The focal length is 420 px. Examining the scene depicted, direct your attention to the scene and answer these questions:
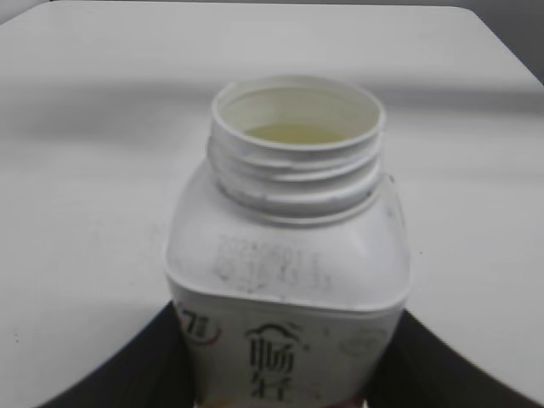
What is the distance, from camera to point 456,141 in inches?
11.80

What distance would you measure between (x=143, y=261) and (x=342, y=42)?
0.356m

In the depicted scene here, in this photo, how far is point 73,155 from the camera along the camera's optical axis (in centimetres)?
28.5

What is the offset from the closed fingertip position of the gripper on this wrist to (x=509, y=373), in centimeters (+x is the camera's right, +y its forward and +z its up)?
(8.8, 4.1, -3.5)

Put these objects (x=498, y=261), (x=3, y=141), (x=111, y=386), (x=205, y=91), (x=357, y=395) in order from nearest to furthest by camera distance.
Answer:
(x=111, y=386) < (x=357, y=395) < (x=498, y=261) < (x=3, y=141) < (x=205, y=91)

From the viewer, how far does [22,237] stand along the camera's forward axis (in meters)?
0.222

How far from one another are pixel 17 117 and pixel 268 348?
324mm

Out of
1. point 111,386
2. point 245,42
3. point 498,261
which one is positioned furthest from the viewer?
point 245,42

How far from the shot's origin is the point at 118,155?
0.938ft

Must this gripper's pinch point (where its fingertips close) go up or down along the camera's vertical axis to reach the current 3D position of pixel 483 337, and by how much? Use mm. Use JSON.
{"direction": "down", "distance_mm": 26}

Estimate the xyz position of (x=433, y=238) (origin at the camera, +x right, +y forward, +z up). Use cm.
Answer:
(8.4, 22.0, -2.5)

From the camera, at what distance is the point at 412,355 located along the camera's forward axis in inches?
3.19

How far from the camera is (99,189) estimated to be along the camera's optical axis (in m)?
0.256

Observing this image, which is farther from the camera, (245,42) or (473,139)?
(245,42)

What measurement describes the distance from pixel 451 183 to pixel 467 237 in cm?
4.9

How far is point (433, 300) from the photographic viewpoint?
18.9 cm

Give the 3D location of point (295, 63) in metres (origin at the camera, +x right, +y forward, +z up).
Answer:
(0.023, 0.418, 0.126)

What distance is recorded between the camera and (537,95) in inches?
14.20

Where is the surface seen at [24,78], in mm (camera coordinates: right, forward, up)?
(-226, 385, 102)

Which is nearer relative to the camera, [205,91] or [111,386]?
[111,386]

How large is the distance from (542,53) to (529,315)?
1.874 ft

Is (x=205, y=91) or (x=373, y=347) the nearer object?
(x=373, y=347)

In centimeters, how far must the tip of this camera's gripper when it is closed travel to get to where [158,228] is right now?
12.7

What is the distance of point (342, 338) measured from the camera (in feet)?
0.264

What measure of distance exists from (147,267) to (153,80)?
22.9 cm

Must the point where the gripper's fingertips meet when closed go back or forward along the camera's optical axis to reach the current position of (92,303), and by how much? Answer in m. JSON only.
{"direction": "forward", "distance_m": 0.069}

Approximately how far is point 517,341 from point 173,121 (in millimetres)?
259
